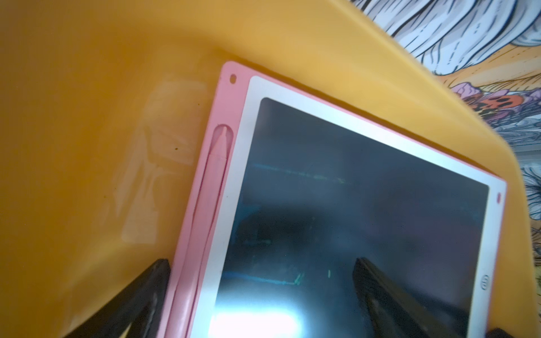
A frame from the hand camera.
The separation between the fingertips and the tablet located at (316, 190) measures 50 millimetres.
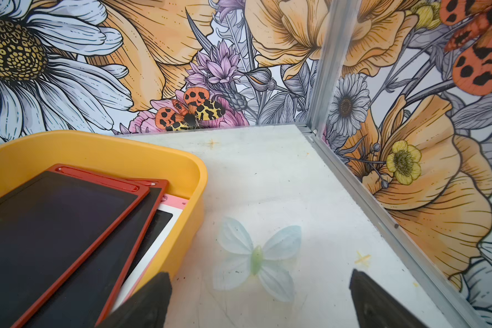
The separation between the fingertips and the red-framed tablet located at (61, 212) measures 257 millimetres.
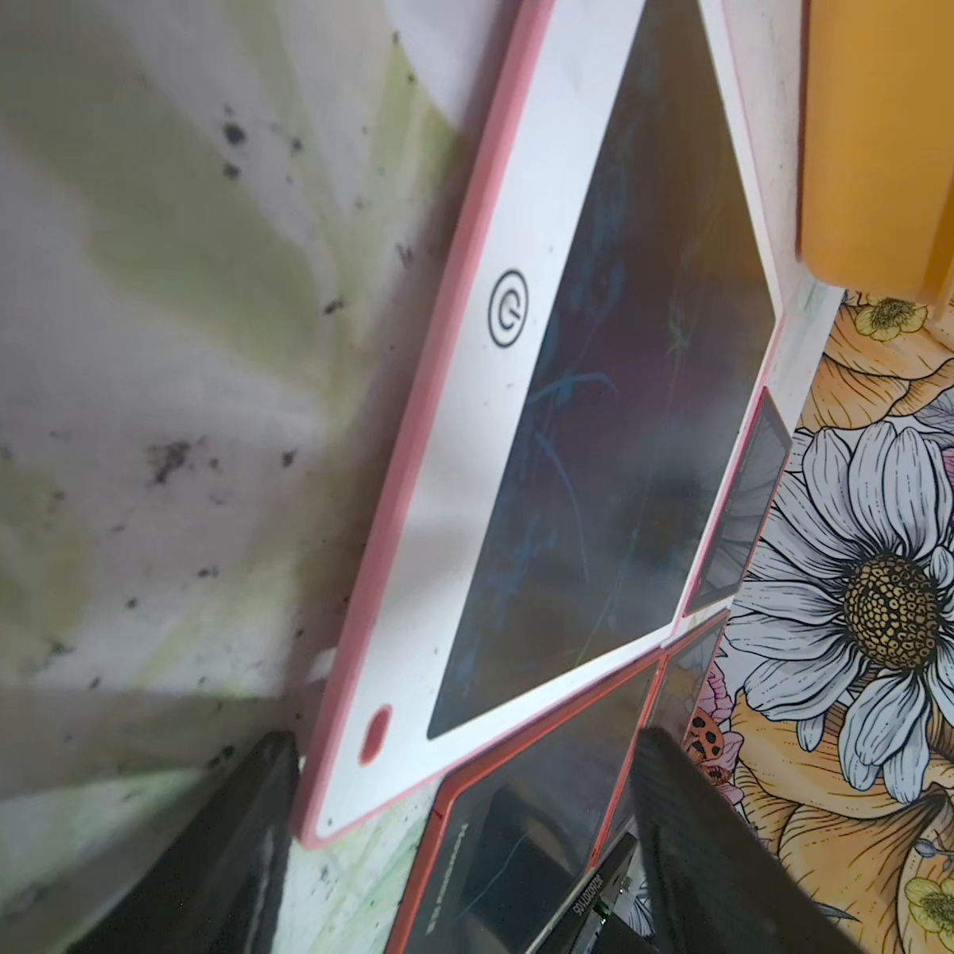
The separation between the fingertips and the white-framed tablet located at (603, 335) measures 91 millimetres.
